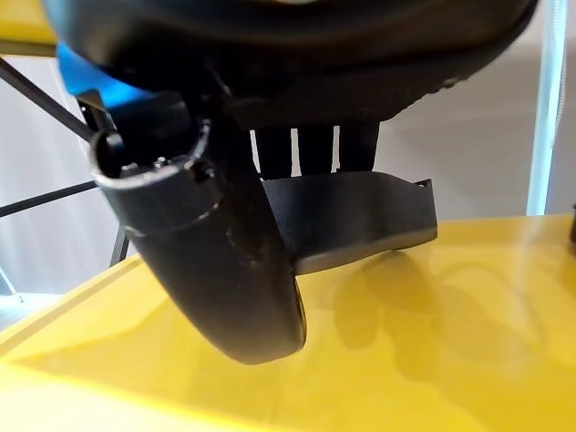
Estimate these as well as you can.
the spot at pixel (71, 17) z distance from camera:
4.1 centimetres.
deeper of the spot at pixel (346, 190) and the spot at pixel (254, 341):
The spot at pixel (346, 190).
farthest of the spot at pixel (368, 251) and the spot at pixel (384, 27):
The spot at pixel (368, 251).
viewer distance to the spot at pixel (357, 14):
4.5 centimetres.
